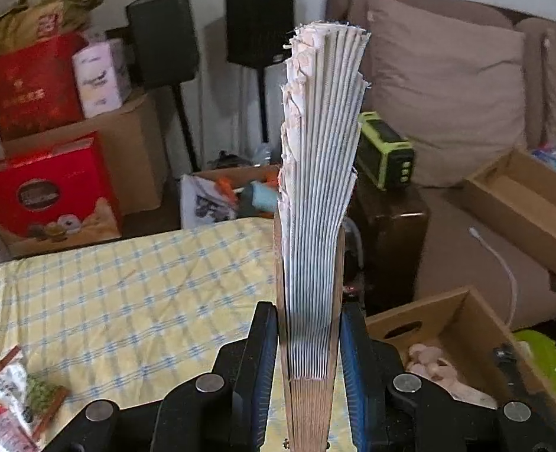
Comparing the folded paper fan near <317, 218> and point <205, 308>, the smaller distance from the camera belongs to the folded paper fan near <317, 218>.
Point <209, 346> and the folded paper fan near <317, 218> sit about 11.8 inches from each other.
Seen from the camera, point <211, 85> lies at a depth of 43.0 inches.
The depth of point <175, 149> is 44.6 inches.
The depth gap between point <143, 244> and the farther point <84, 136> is 8.1 inches.
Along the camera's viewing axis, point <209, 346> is 14.0 inches out.
